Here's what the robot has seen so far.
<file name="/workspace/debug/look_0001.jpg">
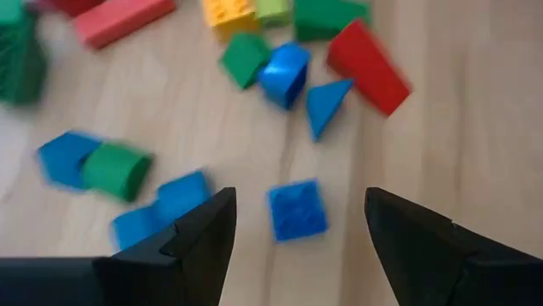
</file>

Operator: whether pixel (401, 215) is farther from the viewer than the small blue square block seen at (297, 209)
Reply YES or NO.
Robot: NO
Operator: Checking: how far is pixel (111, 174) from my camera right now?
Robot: about 17.8cm
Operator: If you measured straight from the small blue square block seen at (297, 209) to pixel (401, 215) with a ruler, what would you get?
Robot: about 9.4cm
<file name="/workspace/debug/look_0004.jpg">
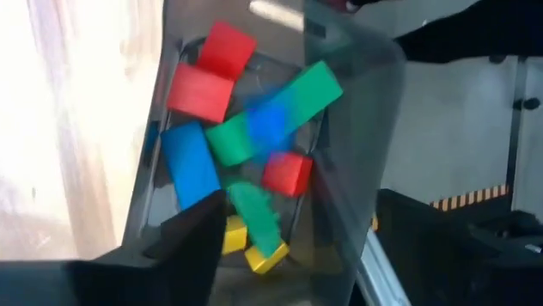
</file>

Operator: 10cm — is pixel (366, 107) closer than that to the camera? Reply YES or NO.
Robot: NO
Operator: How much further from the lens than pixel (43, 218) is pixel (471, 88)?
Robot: about 124.8cm
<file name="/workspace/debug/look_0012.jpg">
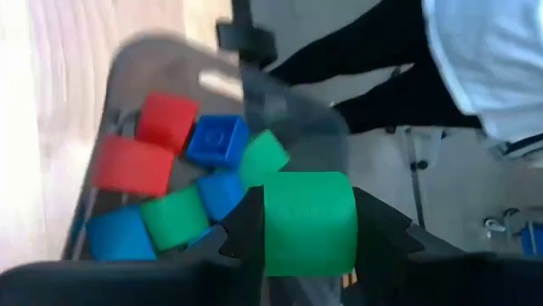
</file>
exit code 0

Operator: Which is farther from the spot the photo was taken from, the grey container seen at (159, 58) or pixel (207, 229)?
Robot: pixel (207, 229)
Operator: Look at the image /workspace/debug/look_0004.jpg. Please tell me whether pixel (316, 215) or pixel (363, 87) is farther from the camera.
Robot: pixel (316, 215)
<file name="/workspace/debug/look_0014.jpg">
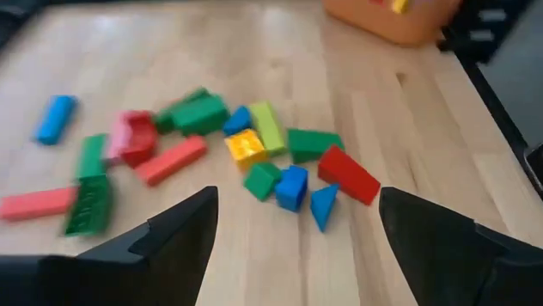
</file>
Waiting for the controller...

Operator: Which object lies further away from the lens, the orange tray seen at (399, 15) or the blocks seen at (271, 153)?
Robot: the orange tray
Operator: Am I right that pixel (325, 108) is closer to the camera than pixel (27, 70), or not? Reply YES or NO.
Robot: YES
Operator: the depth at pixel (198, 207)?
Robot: about 8.6cm
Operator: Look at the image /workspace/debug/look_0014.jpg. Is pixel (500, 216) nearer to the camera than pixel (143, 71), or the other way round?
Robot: pixel (500, 216)
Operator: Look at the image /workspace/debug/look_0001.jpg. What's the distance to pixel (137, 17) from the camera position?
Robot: about 21.2cm
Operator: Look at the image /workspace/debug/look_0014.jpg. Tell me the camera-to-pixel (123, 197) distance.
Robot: about 29.8cm
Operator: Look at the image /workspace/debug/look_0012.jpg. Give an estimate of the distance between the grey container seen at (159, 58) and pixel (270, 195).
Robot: about 9.7cm
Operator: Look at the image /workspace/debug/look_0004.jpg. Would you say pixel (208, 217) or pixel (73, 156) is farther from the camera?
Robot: pixel (73, 156)
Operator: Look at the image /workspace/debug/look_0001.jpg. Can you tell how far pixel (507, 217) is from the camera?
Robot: about 17.9cm
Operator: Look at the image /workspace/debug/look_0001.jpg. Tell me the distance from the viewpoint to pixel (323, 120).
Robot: about 17.6cm
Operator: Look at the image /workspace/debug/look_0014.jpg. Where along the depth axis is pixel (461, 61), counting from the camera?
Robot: about 38.7cm
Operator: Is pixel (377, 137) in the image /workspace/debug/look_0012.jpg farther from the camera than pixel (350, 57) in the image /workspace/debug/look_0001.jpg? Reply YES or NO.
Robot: YES
